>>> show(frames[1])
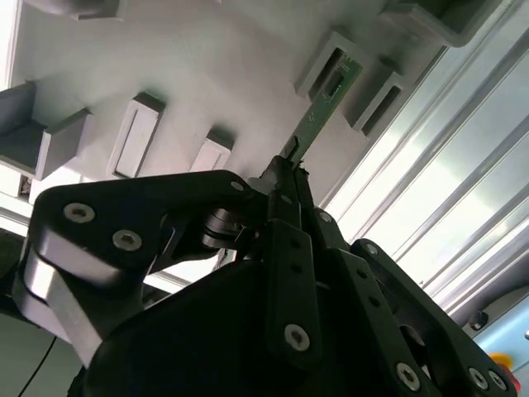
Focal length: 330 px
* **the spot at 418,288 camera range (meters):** 0.106
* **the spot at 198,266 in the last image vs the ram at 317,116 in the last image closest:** ram at 317,116 in the last image
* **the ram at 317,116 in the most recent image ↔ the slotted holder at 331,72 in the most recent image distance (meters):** 0.029
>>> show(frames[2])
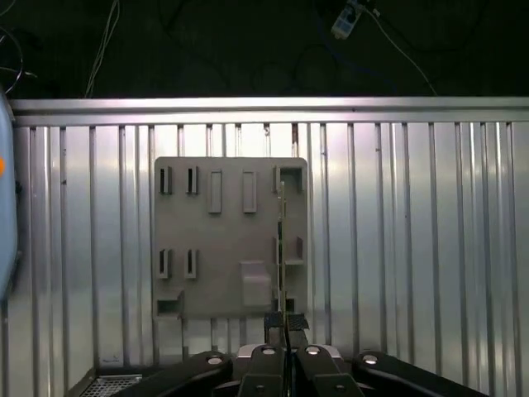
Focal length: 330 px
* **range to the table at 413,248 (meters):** 0.464
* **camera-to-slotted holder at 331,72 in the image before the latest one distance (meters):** 0.168
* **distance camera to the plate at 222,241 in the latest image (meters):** 0.443
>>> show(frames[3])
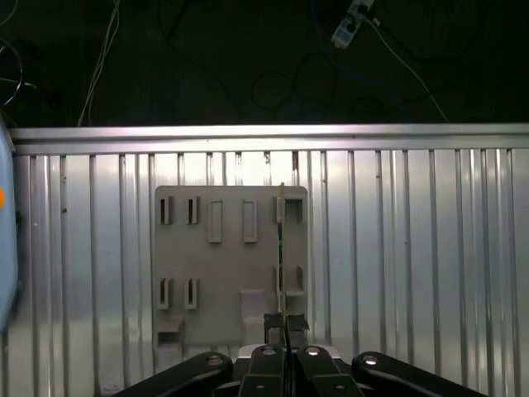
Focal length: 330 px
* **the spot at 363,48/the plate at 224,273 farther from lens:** spot at 363,48
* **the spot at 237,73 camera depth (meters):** 1.295
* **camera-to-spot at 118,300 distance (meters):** 0.443
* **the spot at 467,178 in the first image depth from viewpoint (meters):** 0.228
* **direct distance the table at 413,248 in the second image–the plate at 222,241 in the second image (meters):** 0.269
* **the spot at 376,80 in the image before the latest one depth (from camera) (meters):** 1.326
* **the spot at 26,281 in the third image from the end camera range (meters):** 0.074
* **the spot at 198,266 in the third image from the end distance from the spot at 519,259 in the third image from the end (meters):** 0.264
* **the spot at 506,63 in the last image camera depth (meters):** 1.364
